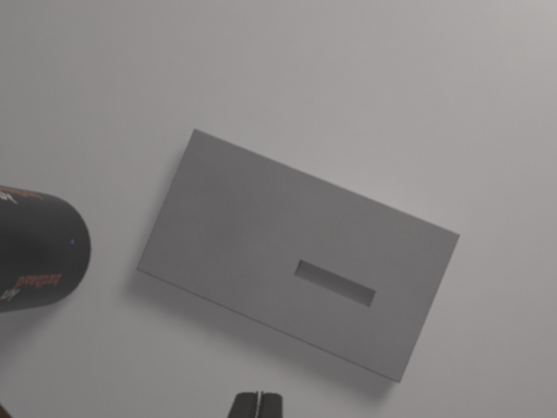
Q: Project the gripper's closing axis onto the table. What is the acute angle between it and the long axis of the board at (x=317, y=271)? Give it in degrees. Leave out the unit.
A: 20
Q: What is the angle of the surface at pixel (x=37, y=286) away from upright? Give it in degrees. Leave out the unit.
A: 0
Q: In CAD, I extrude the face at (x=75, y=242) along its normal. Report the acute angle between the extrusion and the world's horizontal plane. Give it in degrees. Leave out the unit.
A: 0
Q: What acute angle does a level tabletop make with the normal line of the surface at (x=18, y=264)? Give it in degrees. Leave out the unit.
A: 0
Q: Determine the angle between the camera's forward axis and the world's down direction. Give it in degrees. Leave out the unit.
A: 11
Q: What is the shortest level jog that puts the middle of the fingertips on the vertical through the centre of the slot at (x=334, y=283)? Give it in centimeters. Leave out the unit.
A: 3
